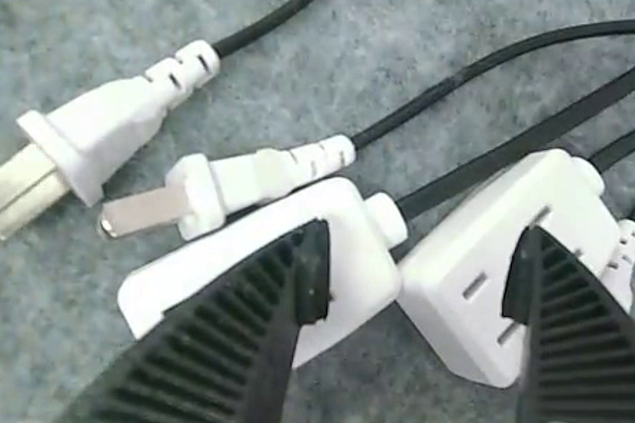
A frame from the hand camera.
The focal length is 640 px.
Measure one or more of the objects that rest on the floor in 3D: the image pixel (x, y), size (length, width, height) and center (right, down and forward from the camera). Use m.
white power plug: [199, 195]; [0.051, 0.014, 0.021]; [-0.016, -0.007, 0.133] m

